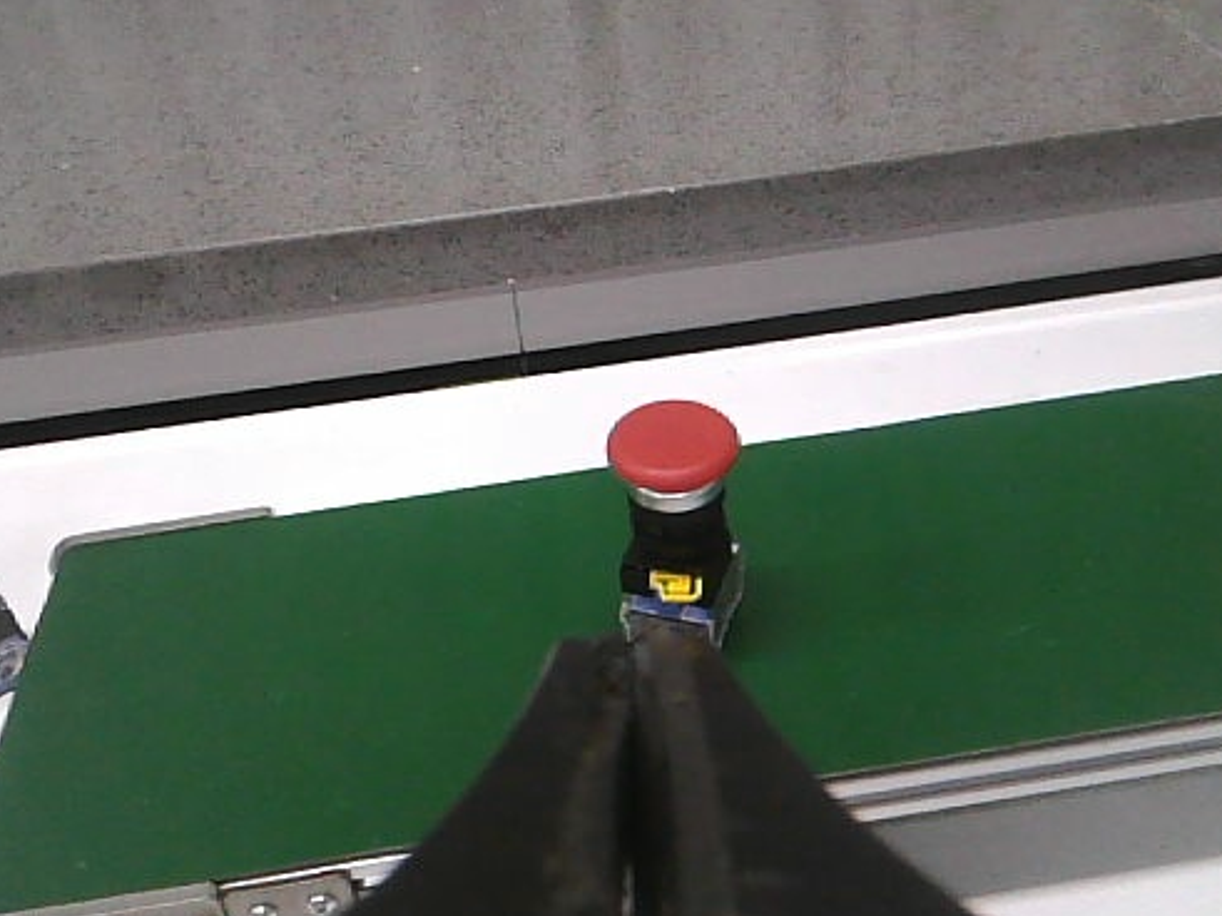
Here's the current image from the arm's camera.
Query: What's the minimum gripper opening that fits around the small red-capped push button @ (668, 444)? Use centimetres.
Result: 3.6 centimetres
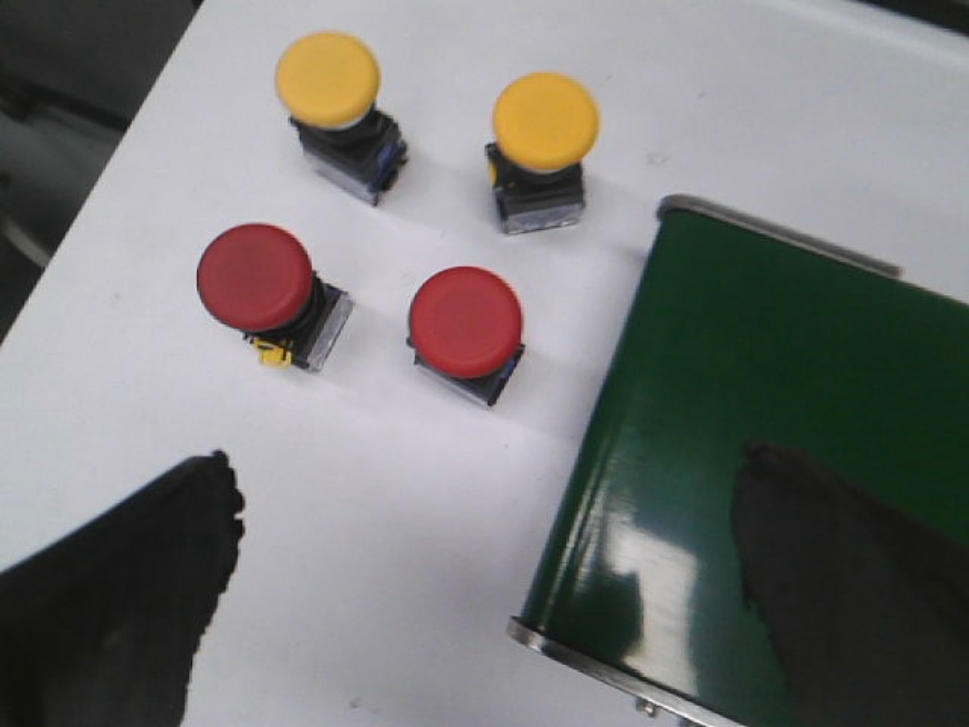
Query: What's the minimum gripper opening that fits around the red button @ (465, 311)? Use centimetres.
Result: 3.7 centimetres
